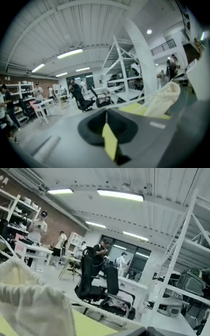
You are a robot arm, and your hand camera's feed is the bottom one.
Input: Which object has the greater depth, the spot at (163, 200) or the spot at (92, 235)?
Output: spot at (92, 235)
Input: Say whether the spot at (180, 203) sits closer to the lens than the spot at (123, 212) does.
Output: Yes.
Input: Looking from the camera, how much further away is the spot at (179, 230) than the spot at (204, 222) in metres?
Output: 0.45
Input: How far does the camera sit from the spot at (78, 205) in metres?
Output: 5.06
